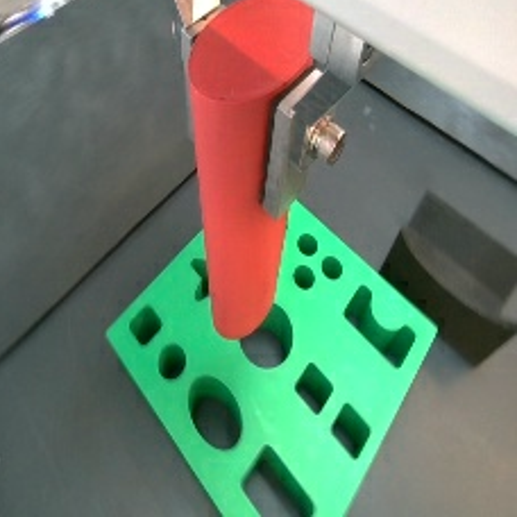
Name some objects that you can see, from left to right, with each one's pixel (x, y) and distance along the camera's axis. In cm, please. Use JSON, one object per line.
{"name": "green board with holes", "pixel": [291, 418], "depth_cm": 30.8}
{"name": "dark gray block", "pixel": [454, 273], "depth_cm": 41.5}

